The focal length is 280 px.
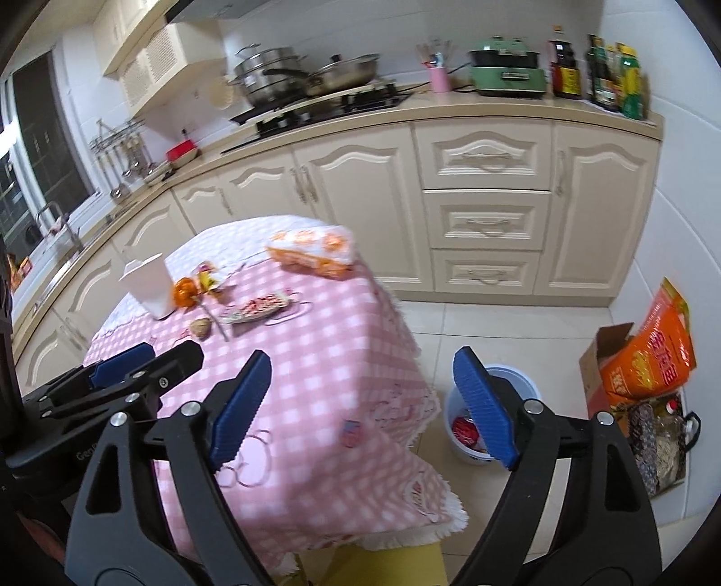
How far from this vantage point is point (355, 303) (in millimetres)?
268

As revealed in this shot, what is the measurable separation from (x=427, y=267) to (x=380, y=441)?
85.8 cm

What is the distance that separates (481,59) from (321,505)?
1.007 metres

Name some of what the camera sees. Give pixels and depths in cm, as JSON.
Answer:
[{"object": "white bin", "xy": [459, 446], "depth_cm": 50.1}]

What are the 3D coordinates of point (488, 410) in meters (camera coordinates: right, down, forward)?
(0.041, 0.043, 0.076)

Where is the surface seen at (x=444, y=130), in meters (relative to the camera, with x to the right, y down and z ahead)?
(0.225, -0.402, 0.661)

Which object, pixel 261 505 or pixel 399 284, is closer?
pixel 261 505

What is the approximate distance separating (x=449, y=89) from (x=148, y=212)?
1.461 meters

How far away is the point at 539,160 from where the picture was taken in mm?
616

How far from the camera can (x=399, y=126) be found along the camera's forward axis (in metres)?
0.693

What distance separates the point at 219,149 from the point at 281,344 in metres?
1.507

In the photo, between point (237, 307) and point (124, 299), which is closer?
point (237, 307)

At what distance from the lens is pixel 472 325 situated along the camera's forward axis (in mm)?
1034

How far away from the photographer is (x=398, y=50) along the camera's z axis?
0.920 metres

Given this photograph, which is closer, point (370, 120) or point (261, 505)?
point (261, 505)

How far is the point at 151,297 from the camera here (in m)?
0.323

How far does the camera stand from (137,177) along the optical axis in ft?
4.367

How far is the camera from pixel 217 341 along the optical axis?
276 mm
